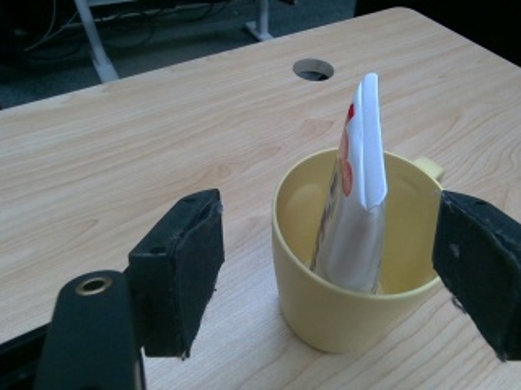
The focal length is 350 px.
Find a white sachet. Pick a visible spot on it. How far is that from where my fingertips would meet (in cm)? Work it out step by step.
Where the fingertips would meet: pixel (324, 218), depth ≈ 11.4 cm
White sachet: pixel (355, 195), depth ≈ 9.6 cm
Forward = object depth - fingertip depth = 9.6 - 11.4 = -1.8 cm
Right of the fingertips ≈ 0.7 cm
Down from the fingertips ≈ -0.7 cm
Straight-line distance = √(forward² + right² + down²) = √((-1.8)² + 0.7² + (-0.7)²) = 2.1 cm
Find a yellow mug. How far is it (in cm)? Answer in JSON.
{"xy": [347, 301], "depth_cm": 13.9}
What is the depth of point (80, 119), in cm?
33.3
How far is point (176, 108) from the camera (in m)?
0.35
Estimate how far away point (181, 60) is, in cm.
153.6
